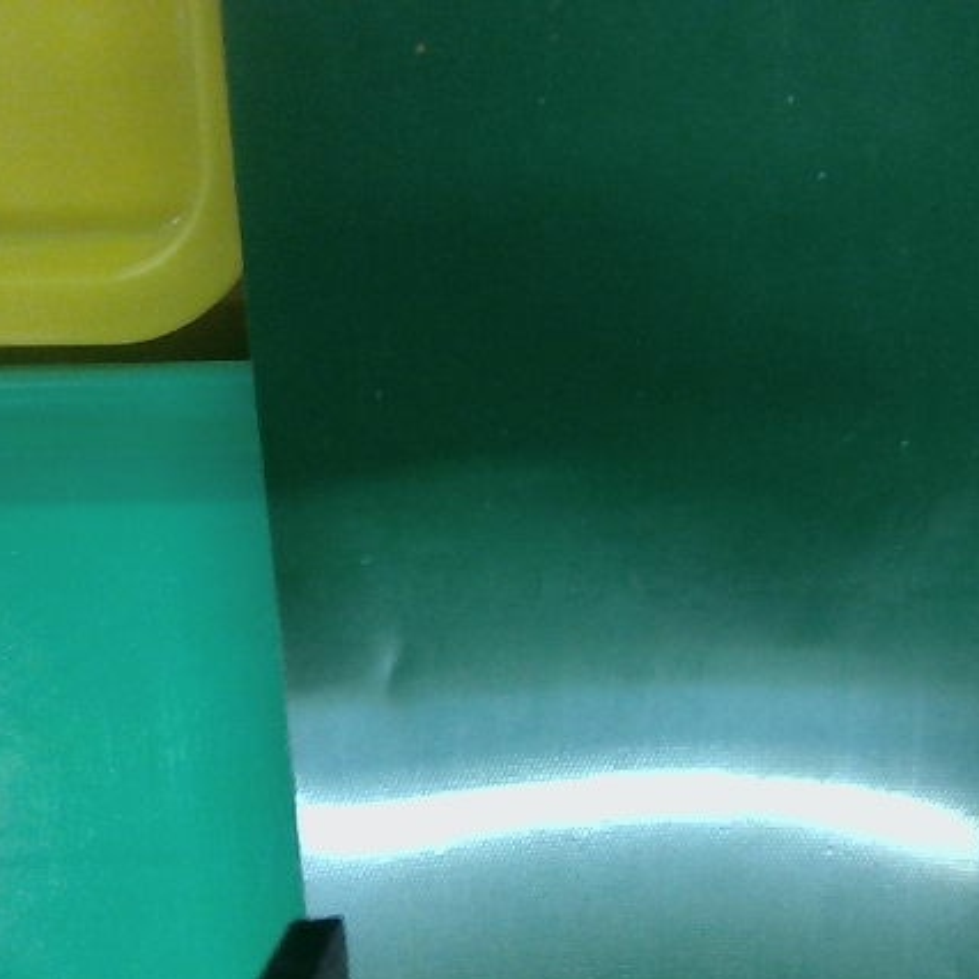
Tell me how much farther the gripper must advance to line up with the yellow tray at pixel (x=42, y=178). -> 97 mm
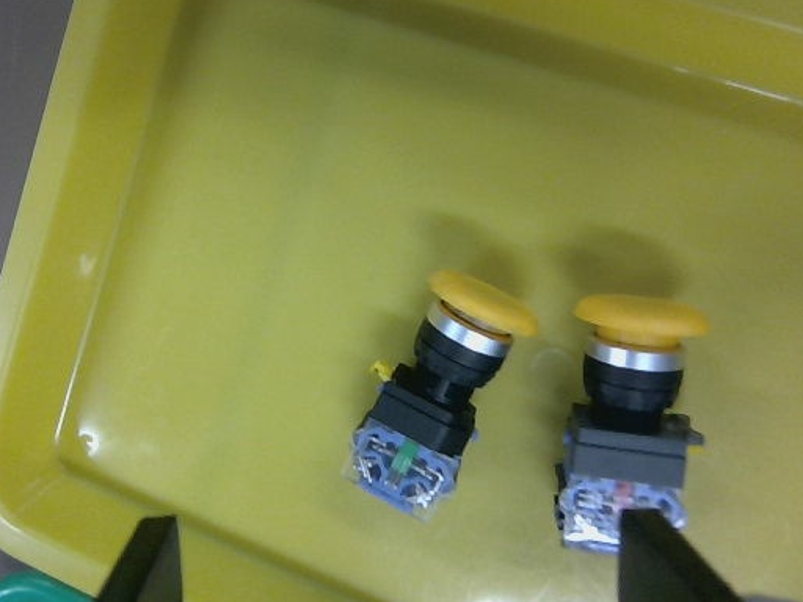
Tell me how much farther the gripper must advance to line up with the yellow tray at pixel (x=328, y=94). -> 118 mm
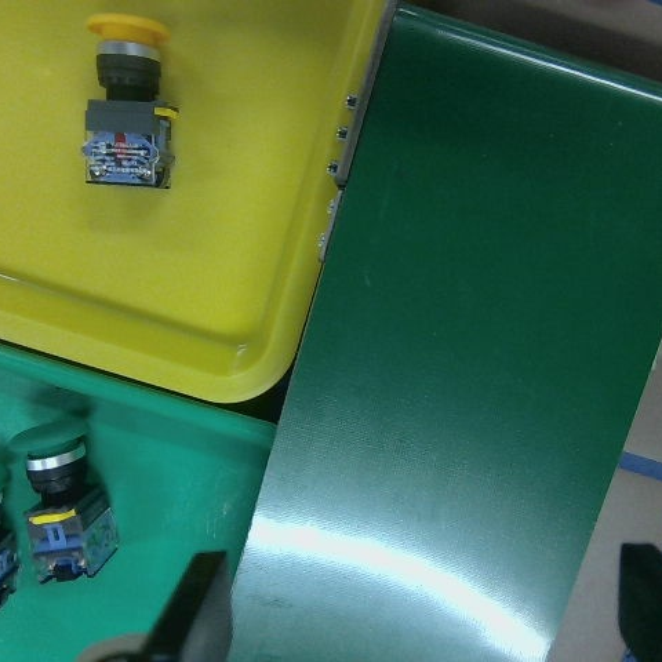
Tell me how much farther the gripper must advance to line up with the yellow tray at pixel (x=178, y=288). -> 190 mm
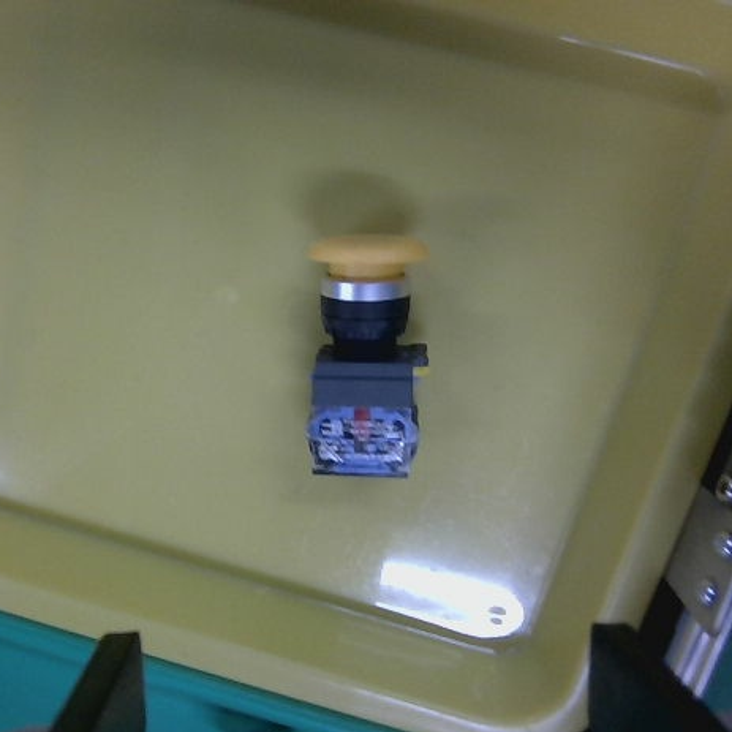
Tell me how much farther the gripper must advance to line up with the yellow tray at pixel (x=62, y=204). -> 120 mm
